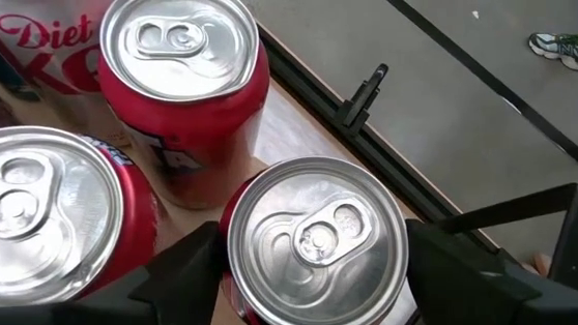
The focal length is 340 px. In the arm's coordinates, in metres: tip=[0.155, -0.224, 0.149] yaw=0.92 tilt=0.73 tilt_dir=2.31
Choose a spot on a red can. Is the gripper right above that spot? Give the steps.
Red can: at (318, 243)
Going straight down, the gripper lands at: (309, 242)
Error right in the picture ≈ -0.001 m
Error up in the picture ≈ -0.003 m
Picture right, in the arm's axes = (cos(yaw), sin(yaw)) = (cos(0.92), sin(0.92)) = (0.606, 0.796)
Picture up, in the arm's axes = (-sin(yaw), cos(yaw)) = (-0.796, 0.606)
Move = error right * picture right + error up * picture up = -0.001 * (0.606, 0.796) + (-0.003) * (-0.796, 0.606) = (0.002, -0.003) m
Goal = tip + move = (0.155, -0.224) + (0.002, -0.003) = (0.157, -0.227) m
Length of the move = sqrt(0.002^2 + (-0.003)^2) = 0.004 m
Lined up (within 0.02 m)? 0.004 < 0.02, so yes
